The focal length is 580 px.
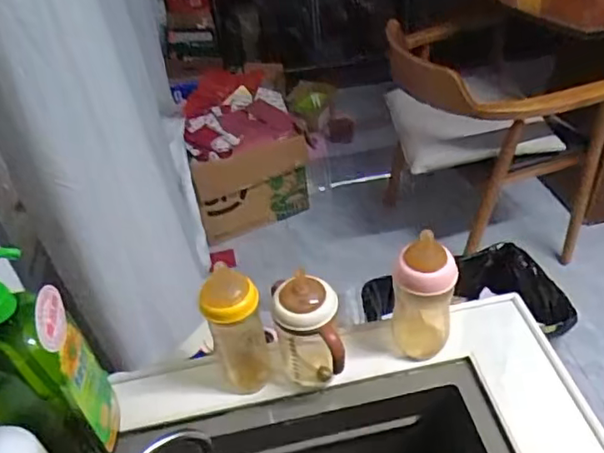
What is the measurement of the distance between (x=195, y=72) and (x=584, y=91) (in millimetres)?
1468

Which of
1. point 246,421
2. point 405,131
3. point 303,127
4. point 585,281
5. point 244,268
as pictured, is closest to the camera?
point 246,421

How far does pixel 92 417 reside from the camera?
1.899ft

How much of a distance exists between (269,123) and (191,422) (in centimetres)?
146.2

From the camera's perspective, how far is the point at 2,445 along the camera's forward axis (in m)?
0.48

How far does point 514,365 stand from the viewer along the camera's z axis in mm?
695

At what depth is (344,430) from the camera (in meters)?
0.68

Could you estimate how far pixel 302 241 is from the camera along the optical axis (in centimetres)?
201.2

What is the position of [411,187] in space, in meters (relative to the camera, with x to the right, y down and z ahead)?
(0.402, -0.143, 2.125)

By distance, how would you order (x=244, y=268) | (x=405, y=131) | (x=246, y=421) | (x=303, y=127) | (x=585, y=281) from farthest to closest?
(x=303, y=127)
(x=244, y=268)
(x=585, y=281)
(x=405, y=131)
(x=246, y=421)

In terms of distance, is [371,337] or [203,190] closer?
[371,337]

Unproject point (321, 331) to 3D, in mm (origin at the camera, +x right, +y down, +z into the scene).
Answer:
(21, 108, 598)

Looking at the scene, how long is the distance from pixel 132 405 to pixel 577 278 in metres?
1.42

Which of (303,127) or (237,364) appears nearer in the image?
(237,364)

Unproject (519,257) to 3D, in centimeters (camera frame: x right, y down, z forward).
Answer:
(34.1, 4.9, 89.9)

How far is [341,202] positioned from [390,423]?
59.22 inches

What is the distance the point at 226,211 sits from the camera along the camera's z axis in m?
1.91

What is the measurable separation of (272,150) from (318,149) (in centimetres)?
24.2

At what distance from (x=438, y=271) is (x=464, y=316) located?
0.492ft

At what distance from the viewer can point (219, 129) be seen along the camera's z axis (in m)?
1.94

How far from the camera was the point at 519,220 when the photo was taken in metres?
1.99

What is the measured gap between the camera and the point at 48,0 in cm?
74.1
